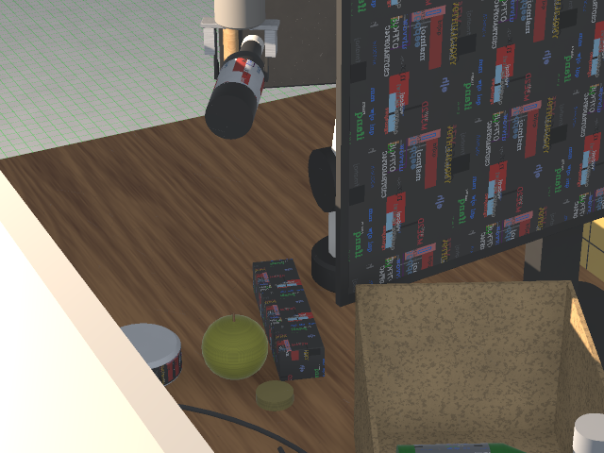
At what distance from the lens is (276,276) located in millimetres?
1637

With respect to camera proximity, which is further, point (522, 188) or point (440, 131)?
point (522, 188)

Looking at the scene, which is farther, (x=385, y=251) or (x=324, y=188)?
(x=324, y=188)

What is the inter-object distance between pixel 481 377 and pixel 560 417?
0.084 meters

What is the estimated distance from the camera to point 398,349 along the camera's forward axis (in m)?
1.393

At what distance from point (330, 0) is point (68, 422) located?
6.310ft

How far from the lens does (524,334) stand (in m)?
1.388

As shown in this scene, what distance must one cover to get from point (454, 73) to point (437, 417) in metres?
0.340

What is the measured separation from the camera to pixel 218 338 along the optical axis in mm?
1494

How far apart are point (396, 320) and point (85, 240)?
54.5 centimetres

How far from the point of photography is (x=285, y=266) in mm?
1655

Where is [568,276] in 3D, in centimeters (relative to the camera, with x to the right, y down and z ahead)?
(28.0, 5.2, 154.8)

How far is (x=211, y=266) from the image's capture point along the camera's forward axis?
1.730 metres

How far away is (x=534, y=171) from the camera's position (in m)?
1.439

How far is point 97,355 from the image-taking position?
0.736 m

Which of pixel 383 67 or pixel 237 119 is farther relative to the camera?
pixel 237 119

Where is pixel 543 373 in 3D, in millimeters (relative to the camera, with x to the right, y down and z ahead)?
(231, 140, 1410)
